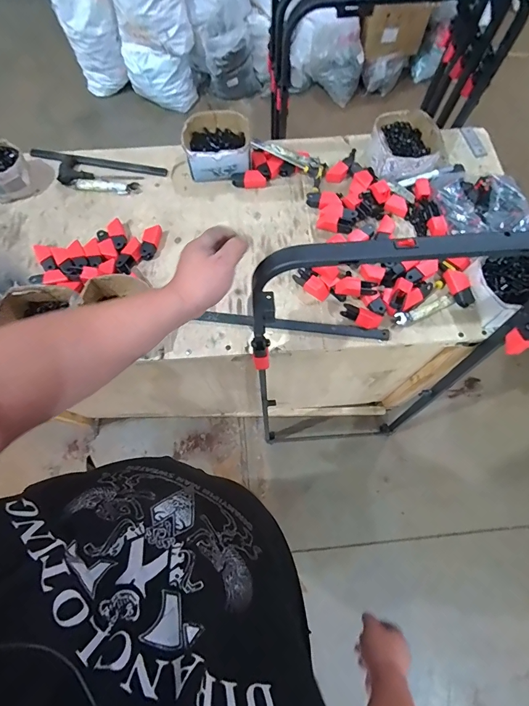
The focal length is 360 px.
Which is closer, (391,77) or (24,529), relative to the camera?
(24,529)

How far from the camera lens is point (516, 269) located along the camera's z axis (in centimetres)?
76.5

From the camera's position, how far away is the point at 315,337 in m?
0.759

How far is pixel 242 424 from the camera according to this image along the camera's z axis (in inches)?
56.30

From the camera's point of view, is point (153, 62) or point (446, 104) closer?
point (446, 104)

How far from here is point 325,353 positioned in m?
0.783

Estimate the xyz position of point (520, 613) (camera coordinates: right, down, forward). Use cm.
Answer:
(87.8, 89.3, 123.3)

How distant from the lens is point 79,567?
0.239 m

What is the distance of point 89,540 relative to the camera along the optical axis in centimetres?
27.3

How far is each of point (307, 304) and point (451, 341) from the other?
1.036 ft

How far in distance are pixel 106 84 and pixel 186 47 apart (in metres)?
0.546

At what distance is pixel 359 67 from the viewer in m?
2.165

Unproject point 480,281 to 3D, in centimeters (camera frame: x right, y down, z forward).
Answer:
(44.9, -14.9, 74.4)

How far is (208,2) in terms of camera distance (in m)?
1.871

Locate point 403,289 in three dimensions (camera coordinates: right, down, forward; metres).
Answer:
(0.289, -0.132, 0.747)

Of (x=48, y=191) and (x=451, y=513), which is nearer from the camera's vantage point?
(x=48, y=191)

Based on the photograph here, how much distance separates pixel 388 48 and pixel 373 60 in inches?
4.13

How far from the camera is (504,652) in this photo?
119.8 centimetres

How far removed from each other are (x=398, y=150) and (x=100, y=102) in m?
2.101

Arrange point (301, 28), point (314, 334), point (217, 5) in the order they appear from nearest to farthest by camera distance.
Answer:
point (314, 334)
point (217, 5)
point (301, 28)

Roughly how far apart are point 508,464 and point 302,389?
101.3cm

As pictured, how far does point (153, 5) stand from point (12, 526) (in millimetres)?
2428

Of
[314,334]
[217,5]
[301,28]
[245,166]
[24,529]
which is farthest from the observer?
[301,28]
